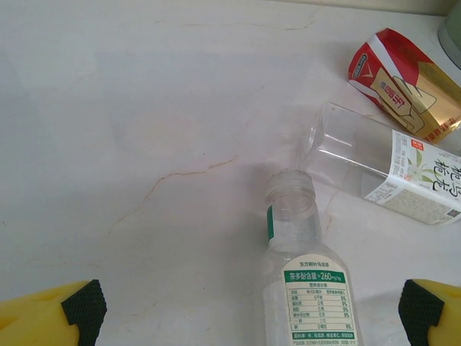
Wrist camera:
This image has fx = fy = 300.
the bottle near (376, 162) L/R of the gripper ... Right.
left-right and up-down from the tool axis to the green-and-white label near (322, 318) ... Right by 0.04 m, down by 0.07 m.
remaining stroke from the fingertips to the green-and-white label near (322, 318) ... 0.05 m.
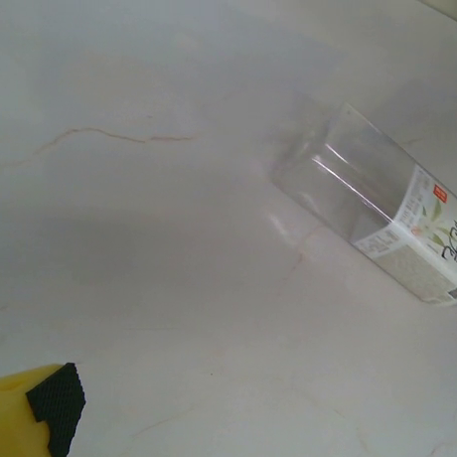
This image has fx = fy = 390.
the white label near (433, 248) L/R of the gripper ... Right.
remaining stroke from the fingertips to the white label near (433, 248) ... 0.16 m.
